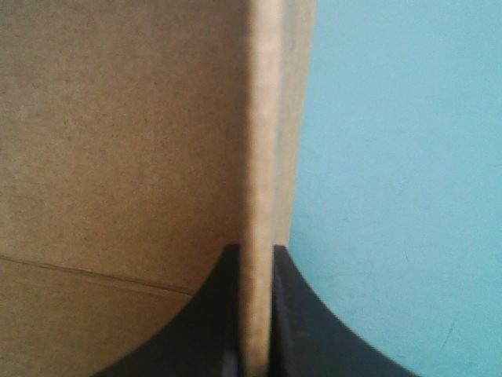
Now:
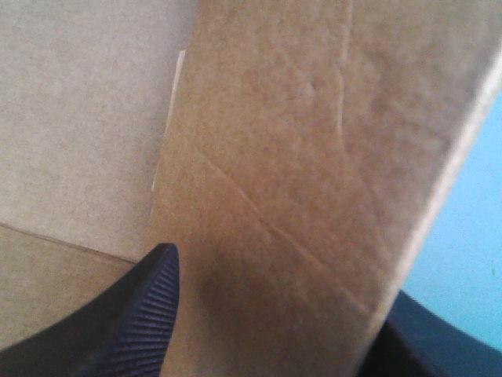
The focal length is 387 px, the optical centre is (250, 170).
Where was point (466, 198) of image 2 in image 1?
[387, 209]
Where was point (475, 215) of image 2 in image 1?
[395, 221]
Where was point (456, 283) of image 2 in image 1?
[391, 272]
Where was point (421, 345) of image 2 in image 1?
on the gripper
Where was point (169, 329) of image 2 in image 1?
on the gripper
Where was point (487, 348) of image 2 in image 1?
on the gripper
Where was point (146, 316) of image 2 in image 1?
on the gripper
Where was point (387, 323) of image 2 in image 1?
on the gripper
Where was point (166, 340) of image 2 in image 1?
on the gripper
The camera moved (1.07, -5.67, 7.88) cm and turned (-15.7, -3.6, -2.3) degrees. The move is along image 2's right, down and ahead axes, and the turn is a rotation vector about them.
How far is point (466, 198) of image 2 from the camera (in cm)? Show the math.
Same point in image 1: (387, 209)
Lens distortion: small
Without the rotation = (387, 209) rotated by (15.7, 3.6, 2.3) degrees = (417, 108)
Shift in y = 108 - 198 = -90 px
Pixels from centre = 108 - 170 = -62 px
Depth = (focal length · move down - pixels from centre · move ahead) / shift = (387 · (-5.67) - (-62) · 7.88) / (-90) = (-2194.29 - (-488.56)) / (-90) = -1705.73 / (-90) = 19.0 cm
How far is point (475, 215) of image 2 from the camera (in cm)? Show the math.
Same point in image 1: (395, 221)
Lens distortion: small
Without the rotation = (395, 221) rotated by (15.7, 3.6, 2.3) degrees = (423, 121)
Shift in y = 121 - 215 = -94 px
Pixels from centre = 121 - 170 = -49 px
Depth = (focal length · move down - pixels from centre · move ahead) / shift = (387 · (-5.67) - (-49) · 7.88) / (-94) = (-2194.29 - (-386.12)) / (-94) = -1808.17 / (-94) = 19.2 cm
